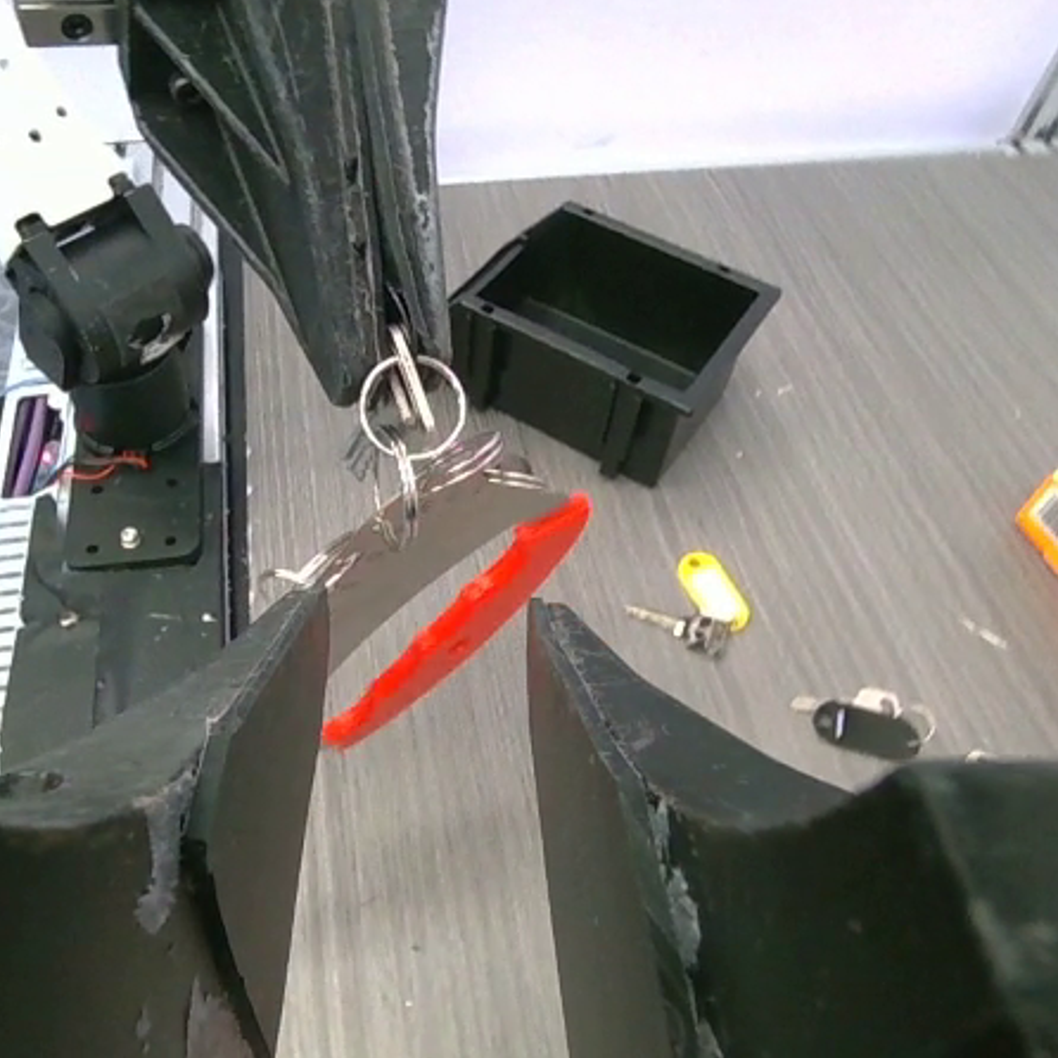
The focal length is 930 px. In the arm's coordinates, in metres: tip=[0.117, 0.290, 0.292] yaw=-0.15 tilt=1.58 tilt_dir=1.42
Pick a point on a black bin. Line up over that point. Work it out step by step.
Black bin: pixel (582, 364)
Going straight down, the gripper lands at: (408, 1011)
Gap right in the image ≈ 0.083 m
Gap up in the image ≈ 0.284 m
Image right, in the arm's axes = (cos(yaw), sin(yaw)) = (cos(-0.15), sin(-0.15)) = (0.989, -0.149)
Image up, in the arm's axes = (-sin(yaw), cos(yaw)) = (0.149, 0.989)
Move = gap right · image right + gap up · image up = 0.083 · (0.989, -0.149) + 0.284 · (0.149, 0.989) = (0.124, 0.269) m
Goal = tip + move = (0.117, 0.290) + (0.124, 0.269) = (0.241, 0.559) m
Distance to move = √(0.124² + 0.269²) = 0.296 m
Lined up already (within 0.02 m)? 0.296 ≥ 0.02, so no
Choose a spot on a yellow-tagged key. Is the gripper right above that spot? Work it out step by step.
Yellow-tagged key: pixel (708, 584)
Going straight down, the gripper lands at: (408, 1011)
Gap right in the image ≈ 0.151 m
Gap up in the image ≈ 0.198 m
Image right, in the arm's axes = (cos(yaw), sin(yaw)) = (cos(-0.15), sin(-0.15)) = (0.989, -0.149)
Image up, in the arm's axes = (-sin(yaw), cos(yaw)) = (0.149, 0.989)
Move = gap right · image right + gap up · image up = 0.151 · (0.989, -0.149) + 0.198 · (0.149, 0.989) = (0.179, 0.173) m
Goal = tip + move = (0.117, 0.290) + (0.179, 0.173) = (0.296, 0.463) m
Distance to move = √(0.179² + 0.173²) = 0.249 m
Lined up (within 0.02 m)? 0.249 ≥ 0.02, so no
